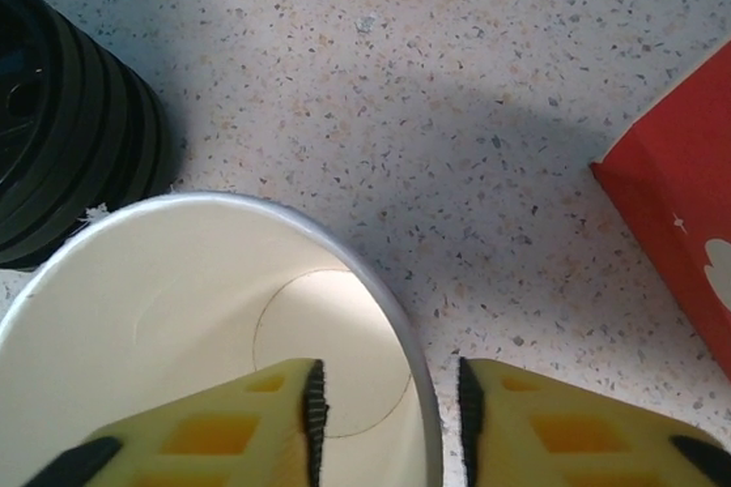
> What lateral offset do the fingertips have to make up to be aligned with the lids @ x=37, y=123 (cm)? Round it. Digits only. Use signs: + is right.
-10
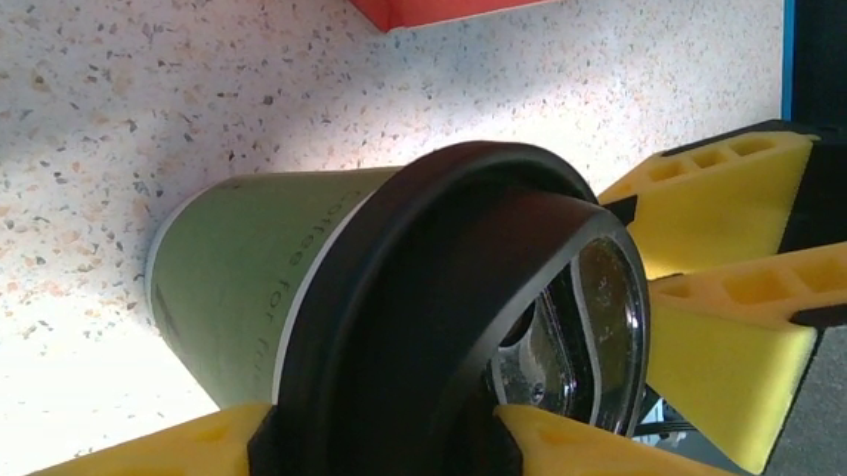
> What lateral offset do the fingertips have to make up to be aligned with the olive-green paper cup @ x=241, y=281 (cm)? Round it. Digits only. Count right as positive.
-3
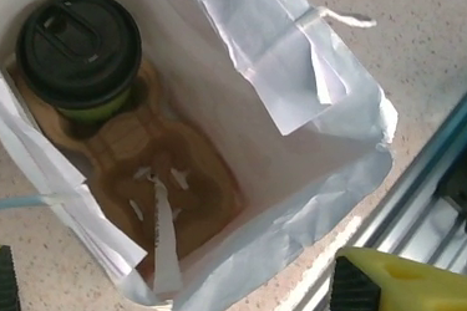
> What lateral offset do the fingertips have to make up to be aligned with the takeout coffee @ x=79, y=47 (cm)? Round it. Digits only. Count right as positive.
-6
